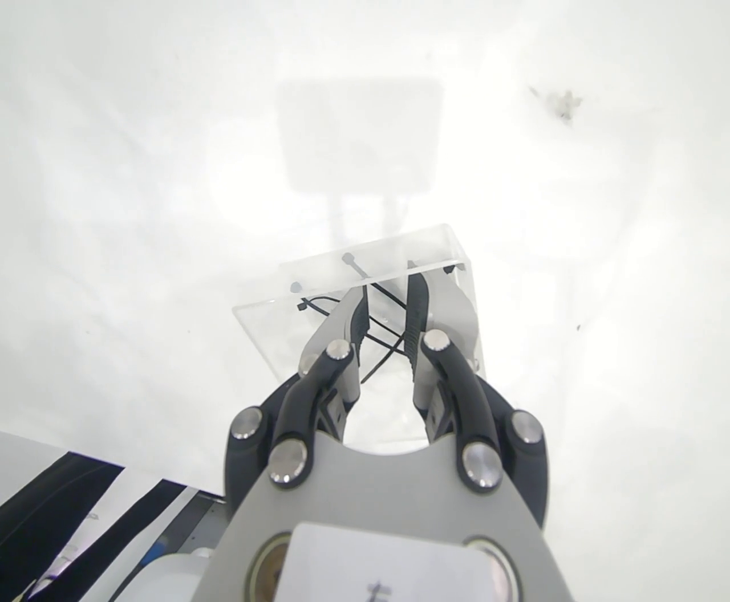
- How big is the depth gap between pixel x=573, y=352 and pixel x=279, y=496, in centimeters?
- about 9.5 cm
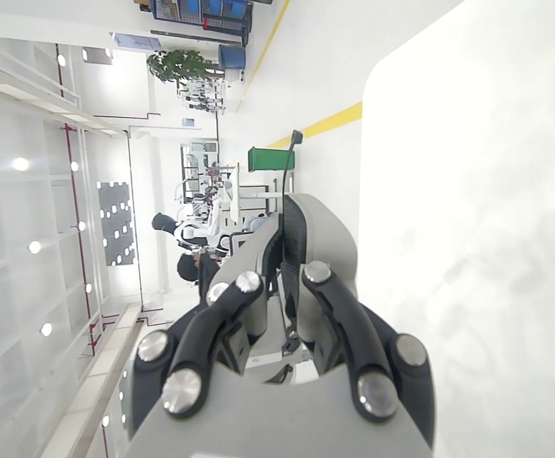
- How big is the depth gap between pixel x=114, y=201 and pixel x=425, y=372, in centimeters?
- about 625.8 cm
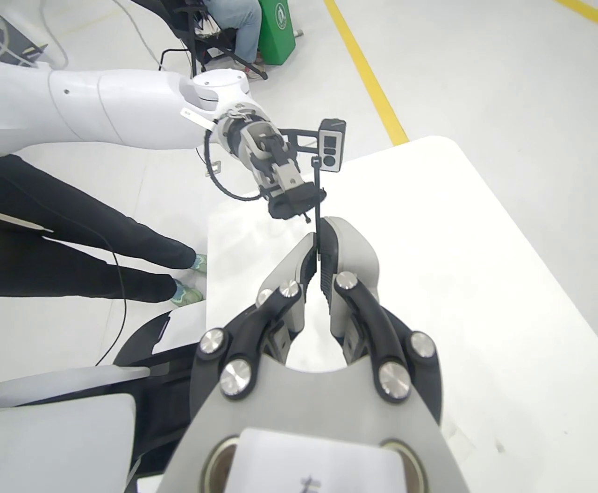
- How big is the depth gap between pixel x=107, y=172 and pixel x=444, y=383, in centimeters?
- about 152.7 cm
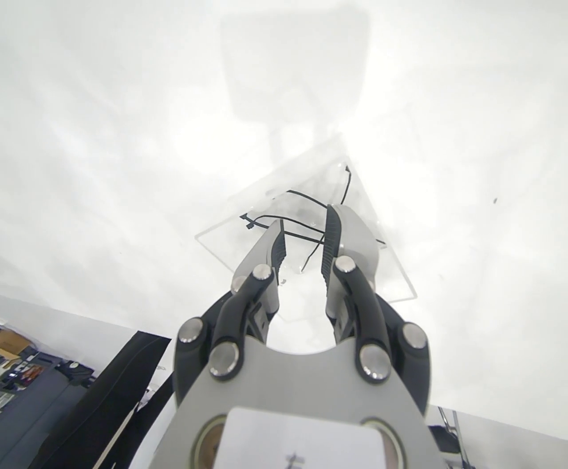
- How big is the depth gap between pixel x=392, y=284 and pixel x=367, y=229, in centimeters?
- about 7.3 cm
